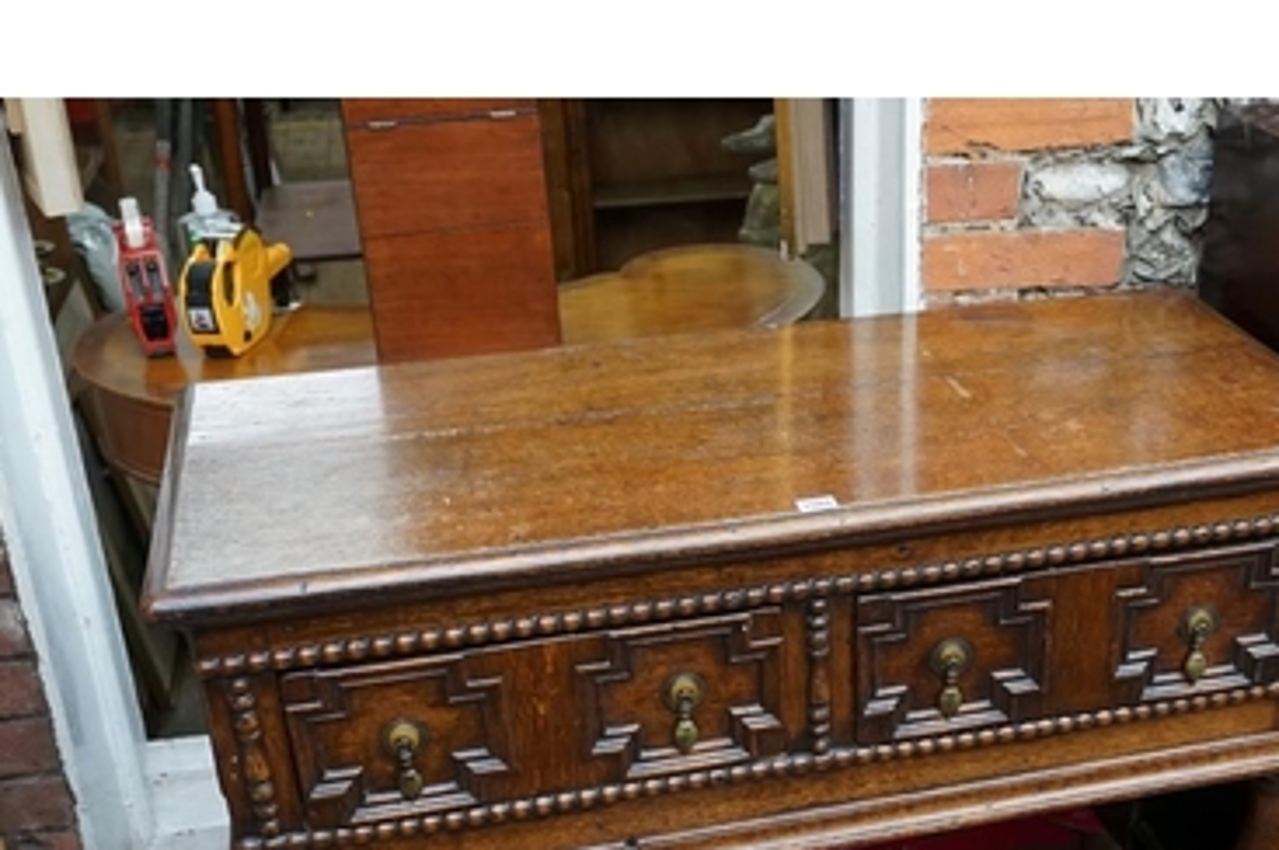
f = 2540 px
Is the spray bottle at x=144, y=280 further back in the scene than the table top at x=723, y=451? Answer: Yes.
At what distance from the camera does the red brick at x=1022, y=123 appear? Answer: About 2.41 metres.
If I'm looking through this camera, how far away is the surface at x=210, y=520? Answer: About 2.02 metres.
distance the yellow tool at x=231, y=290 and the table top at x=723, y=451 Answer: About 0.86 metres.
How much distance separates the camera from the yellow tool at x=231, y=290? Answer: About 2.74 metres.
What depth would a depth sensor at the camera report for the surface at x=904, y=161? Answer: About 2.43 metres.
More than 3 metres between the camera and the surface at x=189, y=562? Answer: No.
